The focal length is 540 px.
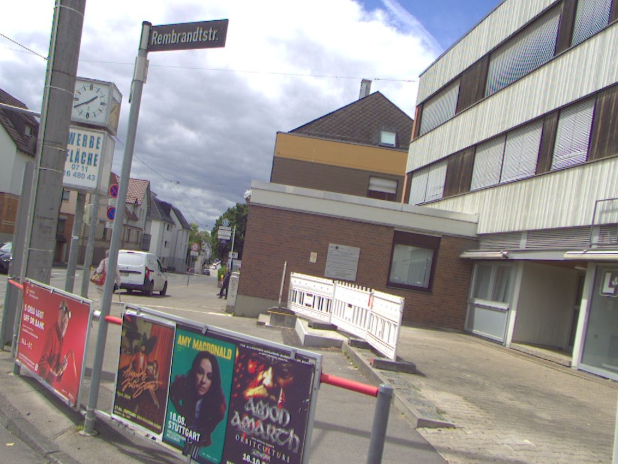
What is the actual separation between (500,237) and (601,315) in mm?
4562

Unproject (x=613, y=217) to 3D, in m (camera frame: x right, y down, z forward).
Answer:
(6.28, -0.26, 11.91)

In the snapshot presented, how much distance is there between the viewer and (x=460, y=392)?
25.0 feet

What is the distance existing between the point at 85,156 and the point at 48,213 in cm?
573

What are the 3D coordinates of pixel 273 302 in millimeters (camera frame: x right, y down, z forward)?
(-1152, 2191, 17146)

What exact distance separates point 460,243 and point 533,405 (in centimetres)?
1048

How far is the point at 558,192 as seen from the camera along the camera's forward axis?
45.8 ft

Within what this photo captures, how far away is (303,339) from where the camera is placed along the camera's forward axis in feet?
38.6

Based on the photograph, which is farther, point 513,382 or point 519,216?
point 519,216

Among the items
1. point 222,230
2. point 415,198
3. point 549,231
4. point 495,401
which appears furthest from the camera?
point 222,230

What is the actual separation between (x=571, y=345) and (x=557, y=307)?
1027 millimetres

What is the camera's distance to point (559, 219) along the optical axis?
13715 millimetres

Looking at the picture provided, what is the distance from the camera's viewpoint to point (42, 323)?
5.25 meters

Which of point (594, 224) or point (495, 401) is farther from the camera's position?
point (594, 224)

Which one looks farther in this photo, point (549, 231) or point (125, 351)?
point (549, 231)

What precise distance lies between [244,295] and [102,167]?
6684mm

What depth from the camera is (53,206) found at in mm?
6700

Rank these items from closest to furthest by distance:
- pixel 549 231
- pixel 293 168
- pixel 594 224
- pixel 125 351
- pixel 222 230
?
1. pixel 125 351
2. pixel 594 224
3. pixel 549 231
4. pixel 293 168
5. pixel 222 230

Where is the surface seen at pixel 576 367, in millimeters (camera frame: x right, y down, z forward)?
(5843, 2896, 12304)

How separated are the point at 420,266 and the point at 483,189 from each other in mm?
3128

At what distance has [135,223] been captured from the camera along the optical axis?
67.8 meters

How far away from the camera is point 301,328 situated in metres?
12.6

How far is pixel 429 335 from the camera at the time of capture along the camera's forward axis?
15251mm
